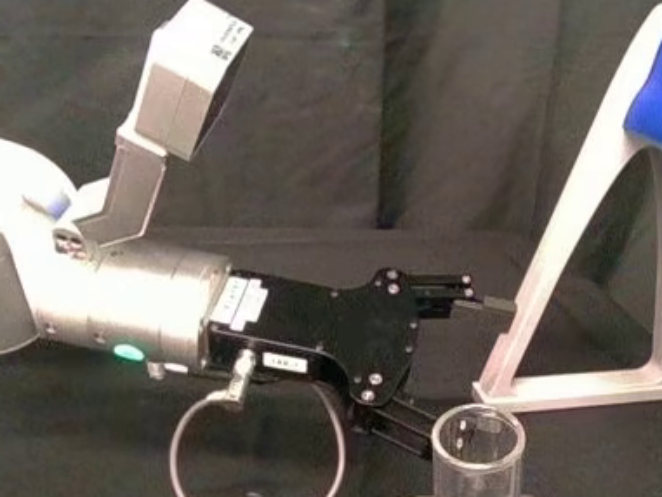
1. Estimate depth: pixel (x=240, y=471).
a: 678 mm b: 1131 mm c: 406 mm
c
2. Tell me how far it is between pixel (x=240, y=471) and pixel (x=153, y=449).
a: 58 mm b: 27 mm c: 13 mm
a
3. Distance of pixel (x=661, y=270) relative to pixel (x=556, y=471)?
a: 44 mm b: 164 mm c: 85 mm d: 316 mm
b
4. what is distance between pixel (x=657, y=127) and pixel (x=131, y=271)
a: 158 mm b: 86 mm c: 289 mm d: 530 mm
c
